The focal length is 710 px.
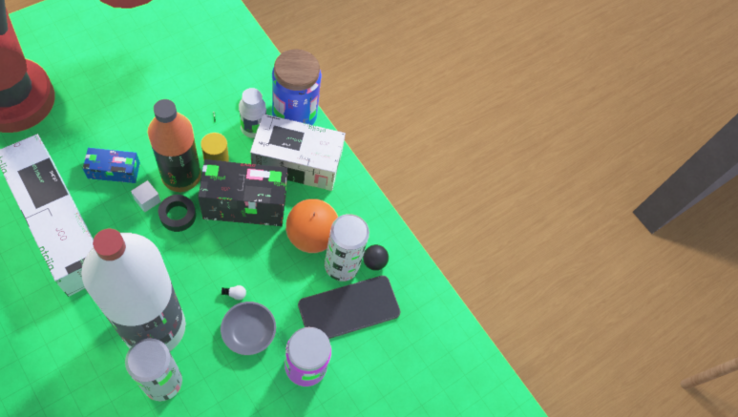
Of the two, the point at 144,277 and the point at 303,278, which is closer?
the point at 144,277

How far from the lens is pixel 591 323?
2.054 metres

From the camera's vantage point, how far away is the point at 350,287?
1057 mm

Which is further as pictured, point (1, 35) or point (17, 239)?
point (17, 239)

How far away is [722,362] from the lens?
6.729ft

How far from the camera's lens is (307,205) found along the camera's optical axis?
103.8cm

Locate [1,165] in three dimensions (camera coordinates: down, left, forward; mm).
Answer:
(-62, 526, 1009)

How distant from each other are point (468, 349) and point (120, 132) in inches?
25.35

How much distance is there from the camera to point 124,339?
36.38 inches

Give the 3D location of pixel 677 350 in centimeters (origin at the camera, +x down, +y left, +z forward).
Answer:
(41.1, -89.2, 204.9)

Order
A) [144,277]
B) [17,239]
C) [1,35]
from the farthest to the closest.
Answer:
[17,239]
[1,35]
[144,277]

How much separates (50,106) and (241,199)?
1.216ft

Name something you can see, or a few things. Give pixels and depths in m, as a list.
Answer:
- bottle [251, 112]: 1.095 m
- box [111, 165]: 1.067 m
- can [346, 246]: 0.950 m

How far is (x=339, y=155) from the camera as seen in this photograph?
1089mm

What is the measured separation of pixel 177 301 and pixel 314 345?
0.190 metres

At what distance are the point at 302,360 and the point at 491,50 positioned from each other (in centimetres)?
178.5

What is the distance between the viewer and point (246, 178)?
3.399 ft

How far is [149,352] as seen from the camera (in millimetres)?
857
